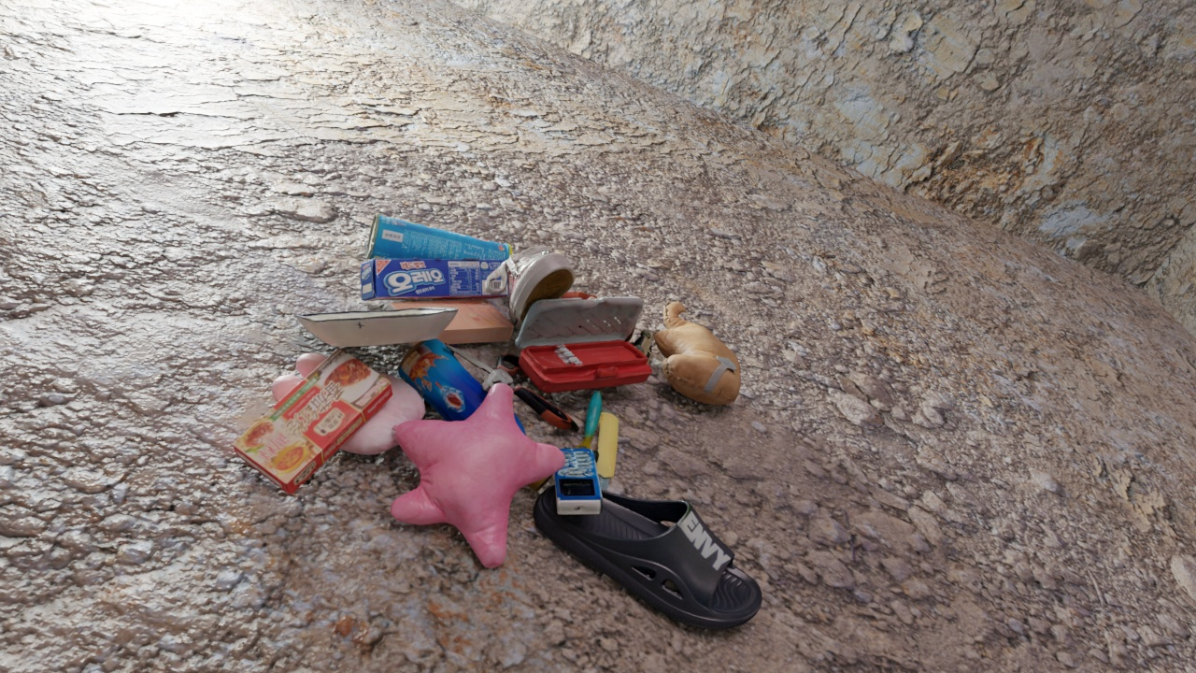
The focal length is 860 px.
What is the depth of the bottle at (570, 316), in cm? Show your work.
Edges: (520, 322), (641, 313)
Physical span parallel to the image plane ≈ 18.8 cm
Apparent span = √((641 − 520)² + (322 − 313)²) = 121 px
Distance = focal length × physical span / apparent span = 860 × 18.8 / 121 = 133.6 cm
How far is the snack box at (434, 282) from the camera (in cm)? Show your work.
Edges: (360, 279), (508, 276)
Physical span parallel to the image plane ≈ 20.9 cm
Apparent span = √((508 − 360)² + (279 − 276)²) = 148 px
Distance = focal length × physical span / apparent span = 860 × 20.9 / 148 = 121.4 cm
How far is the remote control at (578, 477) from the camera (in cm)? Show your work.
Edges: (578, 448), (578, 515)
Physical span parallel to the image plane ≈ 7.4 cm
Apparent span = 515 − 448 = 67 px
Distance = focal length × physical span / apparent span = 860 × 7.4 / 67 = 95.0 cm
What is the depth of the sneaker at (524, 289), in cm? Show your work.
Edges: (487, 293), (552, 250)
Physical span parallel to the image plane ≈ 10.6 cm
Apparent span = √((552 − 487)² + (293 − 250)²) = 78 px
Distance = focal length × physical span / apparent span = 860 × 10.6 / 78 = 116.9 cm
